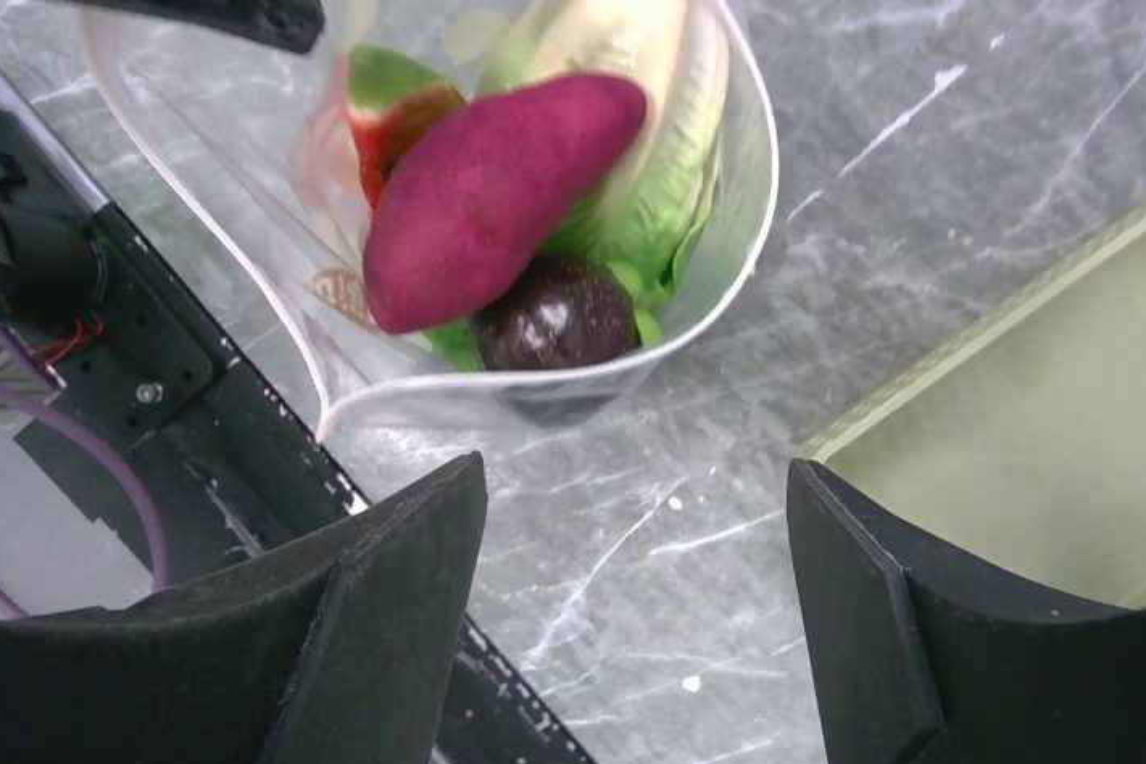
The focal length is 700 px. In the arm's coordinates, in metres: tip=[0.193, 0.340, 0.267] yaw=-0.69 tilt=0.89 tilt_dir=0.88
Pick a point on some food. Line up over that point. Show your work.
Food: pixel (487, 184)
Where the gripper would land: (657, 422)
Error right in the image ≈ -0.046 m
Error up in the image ≈ 0.079 m
Image right, in the arm's axes = (cos(yaw), sin(yaw)) = (cos(-0.69), sin(-0.69)) = (0.771, -0.637)
Image up, in the arm's axes = (-sin(yaw), cos(yaw)) = (0.637, 0.771)
Move = error right × image right + error up × image up = -0.046 × (0.771, -0.637) + 0.079 × (0.637, 0.771) = (0.015, 0.090) m
New position = tip + move = (0.193, 0.340) + (0.015, 0.090) = (0.208, 0.430) m
Distance to move = √(0.015² + 0.090²) = 0.091 m
Already lined up (within 0.02 m)? 0.091 ≥ 0.02, so no
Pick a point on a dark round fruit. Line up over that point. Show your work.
Dark round fruit: pixel (558, 323)
Where the gripper would land: (657, 422)
Error right in the image ≈ -0.030 m
Error up in the image ≈ 0.040 m
Image right, in the arm's axes = (cos(yaw), sin(yaw)) = (cos(-0.69), sin(-0.69)) = (0.771, -0.637)
Image up, in the arm's axes = (-sin(yaw), cos(yaw)) = (0.637, 0.771)
Move = error right × image right + error up × image up = -0.030 × (0.771, -0.637) + 0.040 × (0.637, 0.771) = (0.002, 0.050) m
New position = tip + move = (0.193, 0.340) + (0.002, 0.050) = (0.195, 0.390) m
Distance to move = √(0.002² + 0.050²) = 0.050 m
Already lined up (within 0.02 m)? 0.050 ≥ 0.02, so no
